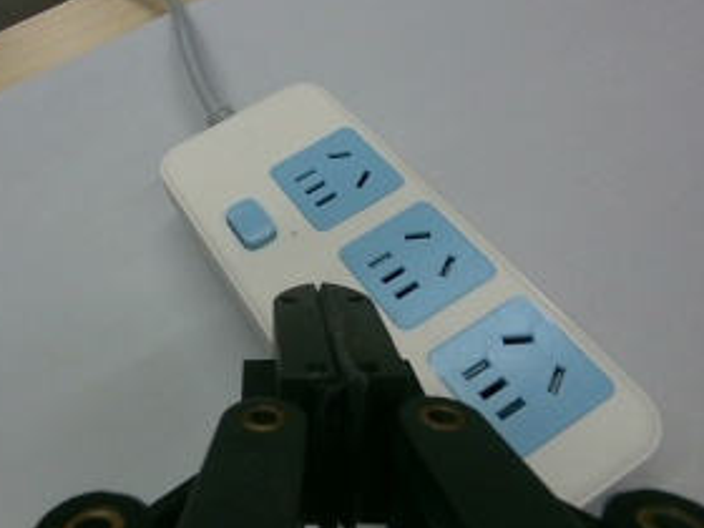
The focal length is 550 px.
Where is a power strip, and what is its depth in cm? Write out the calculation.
Position in the image: (308, 209)
Opposite edges: (209, 131), (591, 495)
Apparent size = √((591 − 209)² + (495 − 131)²) = 528 px
Real size ≈ 16.4 cm
Depth = focal length × real size ÷ apparent size = 550 × 16.4 ÷ 528 = 17.1 cm
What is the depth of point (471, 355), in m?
0.145
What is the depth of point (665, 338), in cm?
17.1
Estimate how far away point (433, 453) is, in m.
0.065
